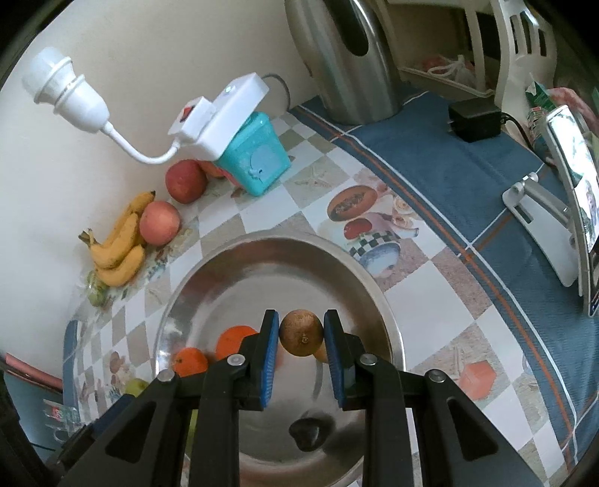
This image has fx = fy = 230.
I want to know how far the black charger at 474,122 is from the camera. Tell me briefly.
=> Looking through the camera, the black charger at 474,122 is about 0.165 metres away.
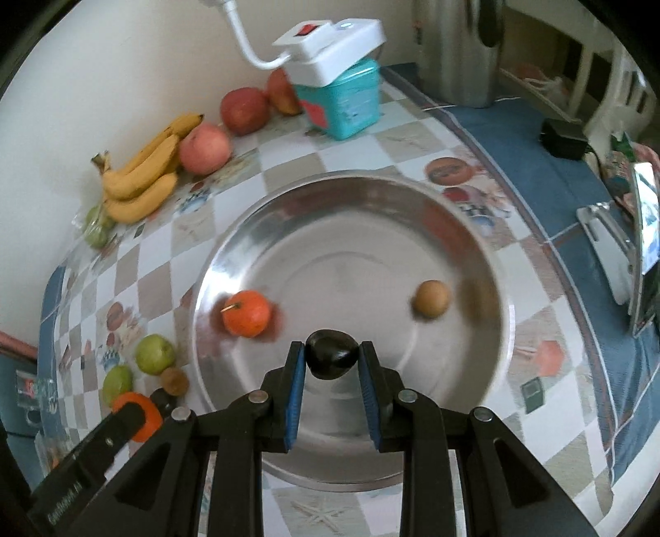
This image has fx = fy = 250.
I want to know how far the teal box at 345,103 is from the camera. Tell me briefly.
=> Looking through the camera, the teal box at 345,103 is about 0.205 metres away.
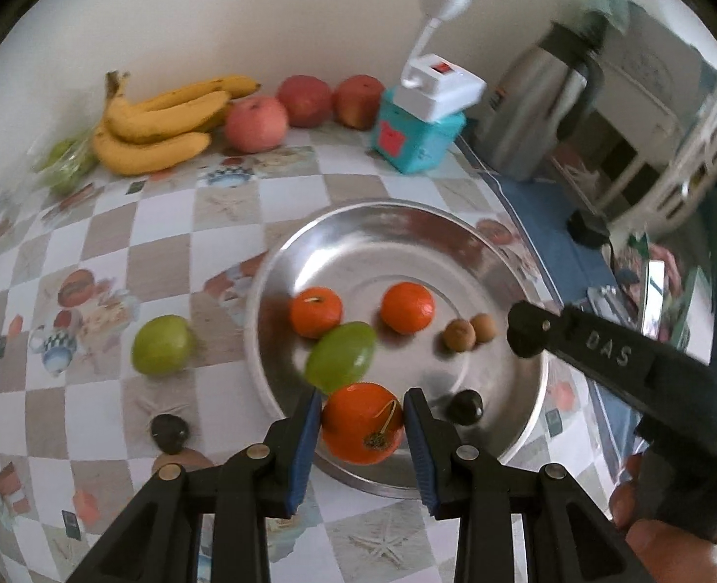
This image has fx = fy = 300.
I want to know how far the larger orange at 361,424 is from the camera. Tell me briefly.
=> Looking through the camera, the larger orange at 361,424 is about 0.103 metres away.
